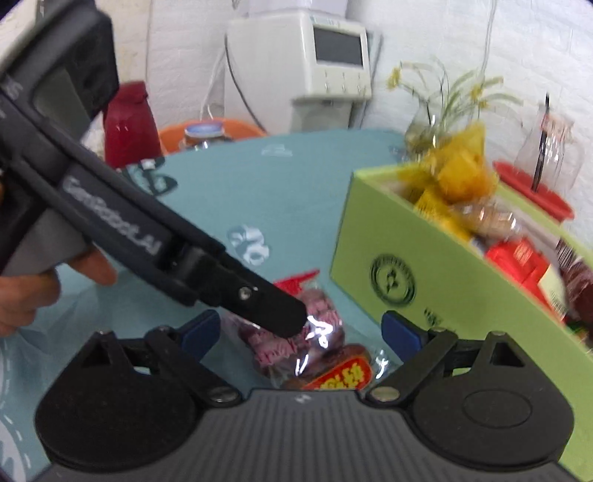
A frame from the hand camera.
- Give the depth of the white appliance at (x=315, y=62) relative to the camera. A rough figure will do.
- About 53 cm.
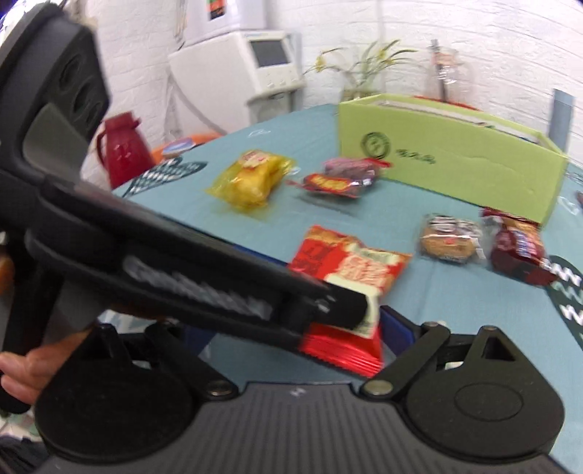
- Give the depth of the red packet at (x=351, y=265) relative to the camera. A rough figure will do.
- About 16 cm.
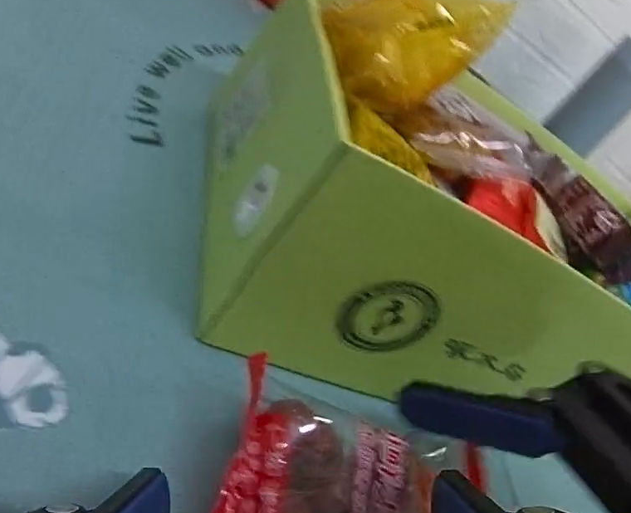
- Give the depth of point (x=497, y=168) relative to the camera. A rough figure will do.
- About 24 cm.
